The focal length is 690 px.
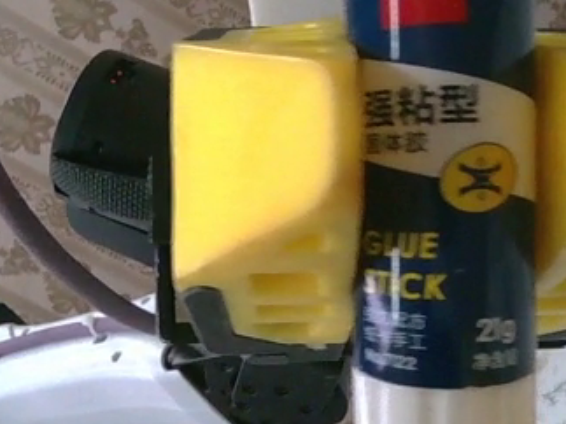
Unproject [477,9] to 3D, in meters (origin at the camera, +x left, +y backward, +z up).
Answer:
(-0.023, -0.078, 0.024)

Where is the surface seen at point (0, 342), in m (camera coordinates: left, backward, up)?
(0.153, -0.380, -0.071)

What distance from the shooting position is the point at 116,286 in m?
0.768

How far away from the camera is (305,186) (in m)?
0.072

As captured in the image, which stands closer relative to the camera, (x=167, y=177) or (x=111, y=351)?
(x=167, y=177)

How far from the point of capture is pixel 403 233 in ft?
0.269

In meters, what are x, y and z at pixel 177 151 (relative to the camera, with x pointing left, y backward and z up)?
(0.014, -0.092, 0.008)

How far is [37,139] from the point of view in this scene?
0.775 meters

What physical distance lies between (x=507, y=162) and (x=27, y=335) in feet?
1.116

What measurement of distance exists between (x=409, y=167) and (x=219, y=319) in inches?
1.61

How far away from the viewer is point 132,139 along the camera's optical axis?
8.61 inches

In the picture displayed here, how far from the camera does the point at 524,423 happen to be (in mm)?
84

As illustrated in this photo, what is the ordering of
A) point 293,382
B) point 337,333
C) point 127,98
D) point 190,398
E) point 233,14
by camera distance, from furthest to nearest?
point 233,14 > point 190,398 > point 293,382 > point 127,98 > point 337,333

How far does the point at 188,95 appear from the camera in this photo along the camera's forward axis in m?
0.091

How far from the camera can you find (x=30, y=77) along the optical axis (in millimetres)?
763

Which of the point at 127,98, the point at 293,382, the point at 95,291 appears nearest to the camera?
the point at 95,291

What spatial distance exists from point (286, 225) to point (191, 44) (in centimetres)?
3.2

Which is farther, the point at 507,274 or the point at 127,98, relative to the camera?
the point at 127,98

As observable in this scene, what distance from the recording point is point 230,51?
8.4cm

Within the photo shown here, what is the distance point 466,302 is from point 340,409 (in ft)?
0.657

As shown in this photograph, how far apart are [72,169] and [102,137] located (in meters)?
0.014

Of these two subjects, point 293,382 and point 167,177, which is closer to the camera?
point 167,177

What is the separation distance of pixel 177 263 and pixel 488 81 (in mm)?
46
